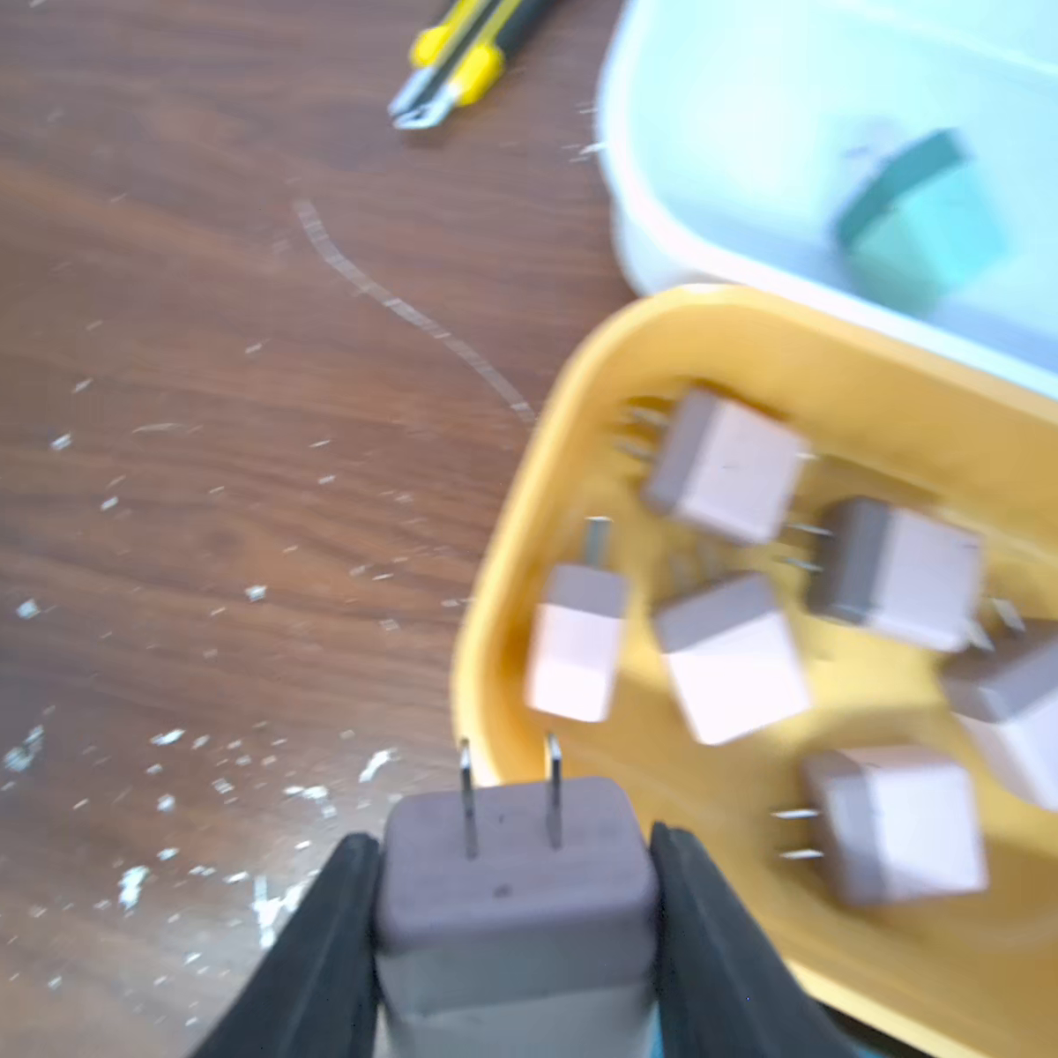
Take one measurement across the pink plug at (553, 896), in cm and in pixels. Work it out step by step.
Real size ≈ 3.6 cm
Endpoints: (376, 896), (658, 896)
Size in the image = 658 - 376 = 282 px
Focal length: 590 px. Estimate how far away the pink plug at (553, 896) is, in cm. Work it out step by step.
Depth = focal length * real size / size in the image = 590 * 3.6 / 282 = 7.5 cm
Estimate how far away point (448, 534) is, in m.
0.25
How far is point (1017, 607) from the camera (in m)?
0.22
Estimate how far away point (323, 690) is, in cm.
24.4
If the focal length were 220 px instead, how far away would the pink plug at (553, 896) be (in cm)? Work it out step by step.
Depth = focal length * real size / size in the image = 220 * 3.6 / 282 = 2.8 cm
